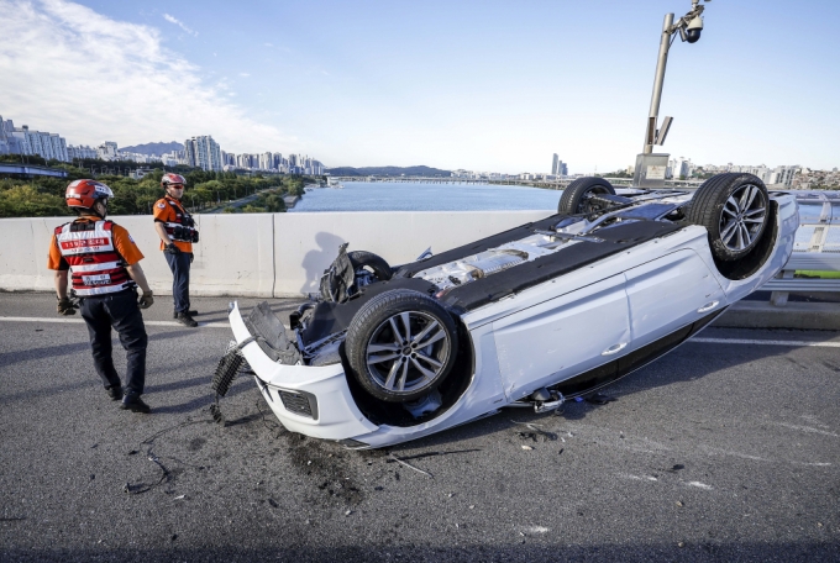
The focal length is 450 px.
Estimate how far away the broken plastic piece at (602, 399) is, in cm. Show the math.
Edge pixels: (584, 397), (615, 401)
True span ≈ 24.2 cm
Span in pixels = √((615 - 584)² + (401 - 397)²) = 31 px
Distance = focal length × true span / span in pixels = 450 × 24.2 / 31 = 351.3 cm
